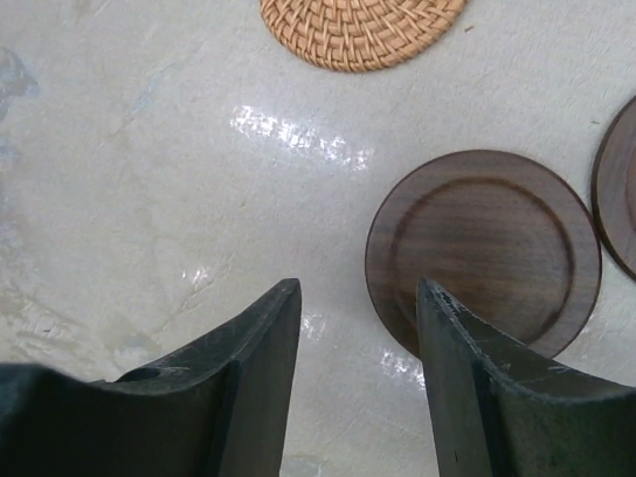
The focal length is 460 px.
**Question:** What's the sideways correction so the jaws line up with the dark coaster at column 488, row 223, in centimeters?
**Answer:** right: 5.0 centimeters

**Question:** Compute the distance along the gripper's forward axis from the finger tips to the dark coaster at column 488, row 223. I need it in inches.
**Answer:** 1.3 inches

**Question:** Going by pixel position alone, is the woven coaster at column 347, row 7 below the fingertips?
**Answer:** no

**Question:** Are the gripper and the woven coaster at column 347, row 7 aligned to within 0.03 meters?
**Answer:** no

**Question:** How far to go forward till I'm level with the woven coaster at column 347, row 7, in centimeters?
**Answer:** 10.9 centimeters

